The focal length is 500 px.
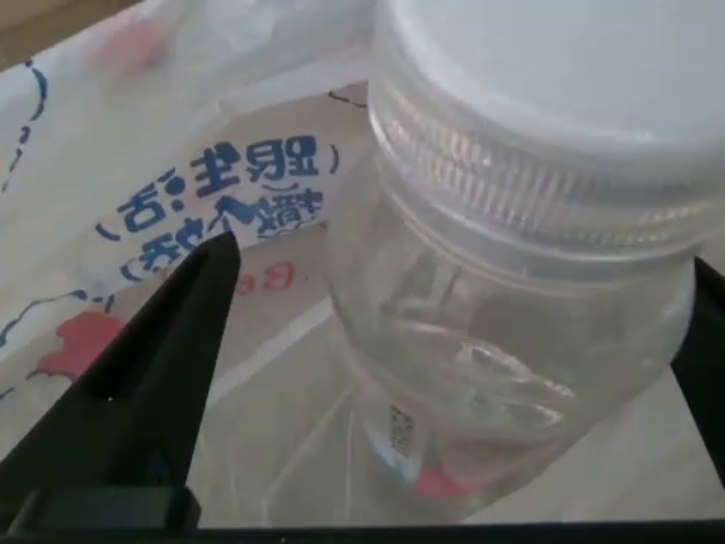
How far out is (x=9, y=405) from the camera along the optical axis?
19.3 cm

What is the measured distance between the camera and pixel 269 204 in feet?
0.744

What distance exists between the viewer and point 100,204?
0.203 metres

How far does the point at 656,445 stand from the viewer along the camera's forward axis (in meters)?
0.191

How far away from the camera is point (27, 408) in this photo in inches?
7.67

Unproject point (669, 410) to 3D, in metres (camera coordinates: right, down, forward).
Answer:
(0.128, 0.058, 0.196)

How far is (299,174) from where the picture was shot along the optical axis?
0.217 metres

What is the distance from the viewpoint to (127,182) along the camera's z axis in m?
0.204

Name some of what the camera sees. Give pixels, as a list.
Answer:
- white-capped bottle (512, 304)

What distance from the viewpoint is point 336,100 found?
18.7 centimetres
